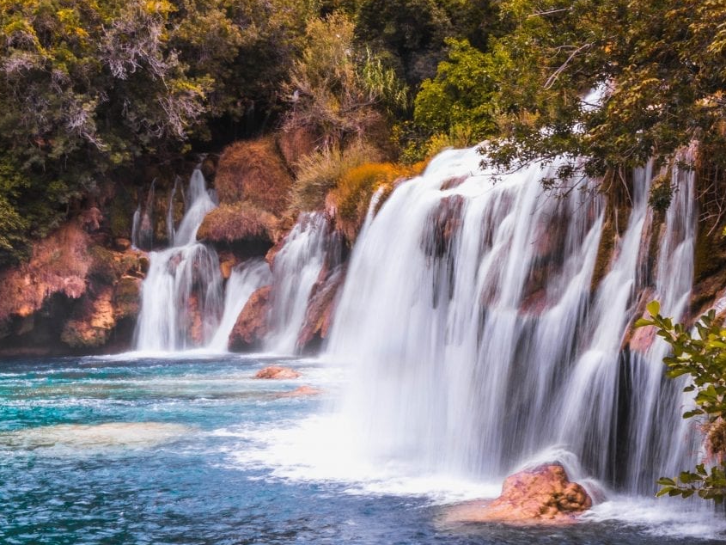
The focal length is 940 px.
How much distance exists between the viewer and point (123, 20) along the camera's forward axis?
27.8 m

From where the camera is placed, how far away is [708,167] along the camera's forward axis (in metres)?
11.3

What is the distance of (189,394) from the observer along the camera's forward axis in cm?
1969

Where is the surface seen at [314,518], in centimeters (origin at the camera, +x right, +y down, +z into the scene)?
(-55, 273, 1059)

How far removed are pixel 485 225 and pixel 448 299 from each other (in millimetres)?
1589

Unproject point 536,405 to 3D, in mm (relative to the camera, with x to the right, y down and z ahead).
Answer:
(2350, 1792, 12860)

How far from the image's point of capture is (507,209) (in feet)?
50.7

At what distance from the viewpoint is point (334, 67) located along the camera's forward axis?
30.4 meters

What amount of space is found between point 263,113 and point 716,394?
3116 cm

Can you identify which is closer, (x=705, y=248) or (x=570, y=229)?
(x=705, y=248)

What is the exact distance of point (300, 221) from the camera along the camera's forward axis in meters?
28.0

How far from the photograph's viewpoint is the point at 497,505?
35.6 feet

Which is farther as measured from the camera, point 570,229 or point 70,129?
point 70,129

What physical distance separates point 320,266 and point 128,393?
8.26 meters

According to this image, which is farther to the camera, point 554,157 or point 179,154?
point 179,154

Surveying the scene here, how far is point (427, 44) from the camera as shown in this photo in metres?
30.8

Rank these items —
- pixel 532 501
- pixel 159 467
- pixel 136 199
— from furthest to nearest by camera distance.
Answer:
pixel 136 199, pixel 159 467, pixel 532 501

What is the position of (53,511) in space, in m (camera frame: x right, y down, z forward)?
(-3.58, 2.75, 10.99)

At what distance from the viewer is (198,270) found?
98.6ft

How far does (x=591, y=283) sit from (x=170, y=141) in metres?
22.1

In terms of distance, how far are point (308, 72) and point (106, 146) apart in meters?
7.19

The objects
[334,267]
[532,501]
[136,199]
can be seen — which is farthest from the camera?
[136,199]

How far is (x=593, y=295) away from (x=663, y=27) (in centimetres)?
363
